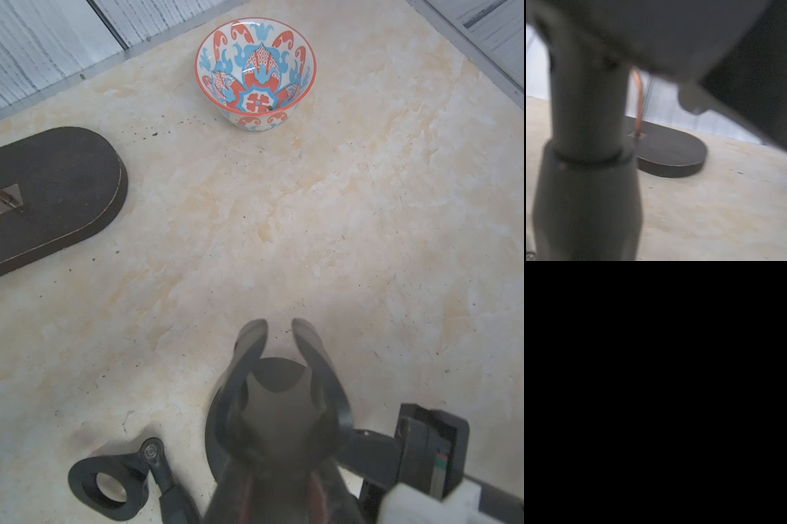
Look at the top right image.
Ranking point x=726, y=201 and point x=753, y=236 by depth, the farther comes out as point x=726, y=201.
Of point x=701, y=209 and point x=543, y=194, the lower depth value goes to point x=543, y=194.
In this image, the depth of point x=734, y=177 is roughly 13.7 in.
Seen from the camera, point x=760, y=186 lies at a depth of 13.3 in.
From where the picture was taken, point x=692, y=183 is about 12.5 in away.
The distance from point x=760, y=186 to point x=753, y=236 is 3.8 in.
